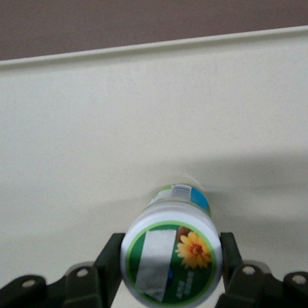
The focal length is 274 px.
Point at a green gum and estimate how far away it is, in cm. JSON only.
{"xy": [173, 261], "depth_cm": 13.1}
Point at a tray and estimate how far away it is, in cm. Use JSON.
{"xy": [301, 121], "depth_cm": 21.6}
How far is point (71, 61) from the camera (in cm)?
21.7
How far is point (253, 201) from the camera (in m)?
0.223
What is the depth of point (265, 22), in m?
0.211
